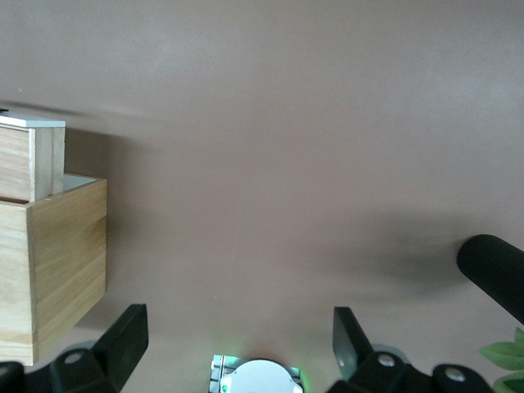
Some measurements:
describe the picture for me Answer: a gripper's black fingers reach in from the bottom over a plain greyish surface, with light wooden boxes on the left and a dark cylinder and green leaves on the right.
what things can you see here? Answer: there are wooden boxes, two black gripper fingers, a rounded white object, a black cylinder and some green leaves.
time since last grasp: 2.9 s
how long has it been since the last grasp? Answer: it's been 2.9 s since the last grasp.
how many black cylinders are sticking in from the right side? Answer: there's one black cylinder on the right.
From where the fingers are now, what move reaches the drawer at pixel column 33, row 160? Give all three directions. Answer: left: 0.304m, up: 0.080m and forward: 0.283m
